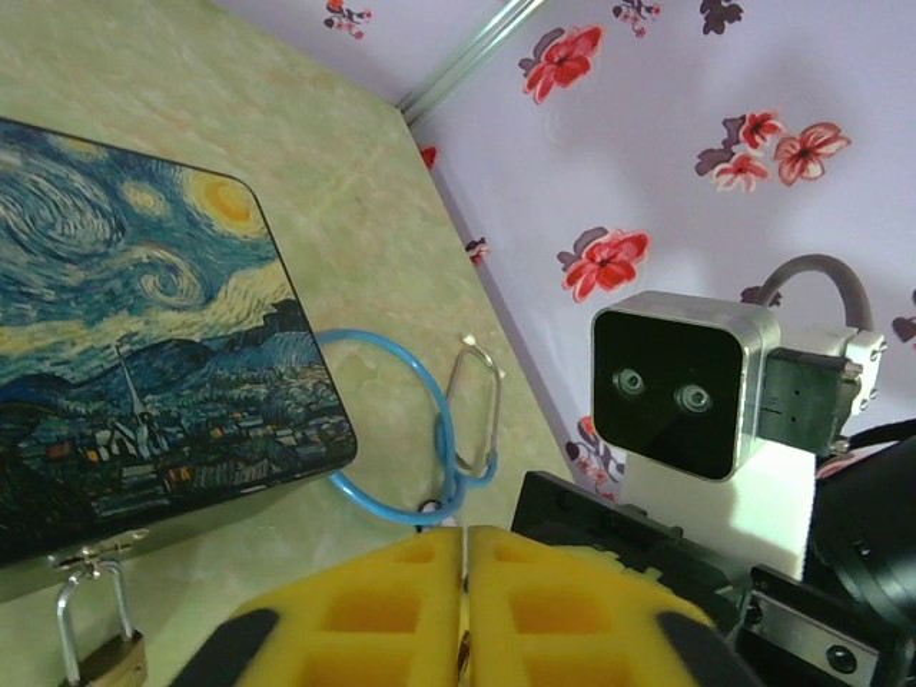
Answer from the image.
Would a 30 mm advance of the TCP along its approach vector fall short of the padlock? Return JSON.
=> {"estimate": true}
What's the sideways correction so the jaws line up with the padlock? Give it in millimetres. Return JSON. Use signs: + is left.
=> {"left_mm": 135}
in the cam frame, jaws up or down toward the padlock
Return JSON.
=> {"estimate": "down"}
